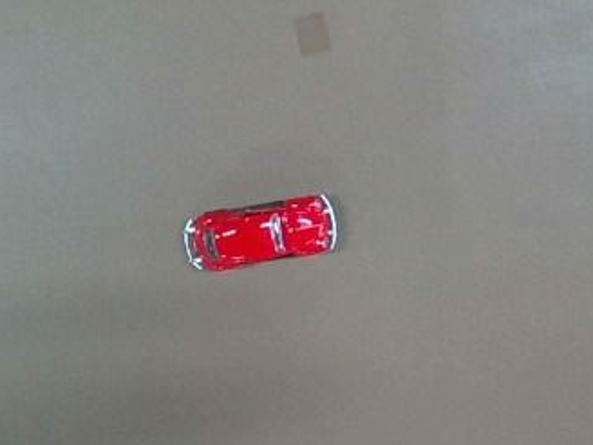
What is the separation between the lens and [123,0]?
55.6 cm

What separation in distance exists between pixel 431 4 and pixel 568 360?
1.004 ft

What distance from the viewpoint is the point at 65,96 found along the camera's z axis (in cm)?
56.9

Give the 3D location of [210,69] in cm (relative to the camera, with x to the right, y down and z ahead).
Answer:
(-6.5, -11.7, 55.5)

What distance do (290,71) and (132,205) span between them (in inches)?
6.43

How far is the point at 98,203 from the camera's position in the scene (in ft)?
1.893

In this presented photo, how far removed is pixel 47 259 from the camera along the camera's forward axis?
1.925 feet

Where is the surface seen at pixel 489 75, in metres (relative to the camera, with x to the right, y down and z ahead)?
(0.149, -0.114, 0.534)

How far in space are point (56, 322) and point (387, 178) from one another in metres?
0.293

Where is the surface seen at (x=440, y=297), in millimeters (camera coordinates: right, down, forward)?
(117, 61, 558)

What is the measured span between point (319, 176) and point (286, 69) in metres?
0.086

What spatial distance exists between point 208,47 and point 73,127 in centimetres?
12.4

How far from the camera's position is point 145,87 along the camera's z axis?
1.845 ft

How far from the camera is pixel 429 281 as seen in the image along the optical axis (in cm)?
55.7

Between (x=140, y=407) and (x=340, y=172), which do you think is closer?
(x=340, y=172)

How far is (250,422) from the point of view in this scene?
58.6 cm

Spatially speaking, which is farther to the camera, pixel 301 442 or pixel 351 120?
pixel 301 442

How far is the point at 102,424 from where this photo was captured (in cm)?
59.9

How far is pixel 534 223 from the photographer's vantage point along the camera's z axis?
0.543 m

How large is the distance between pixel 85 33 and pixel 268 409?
33.0 cm
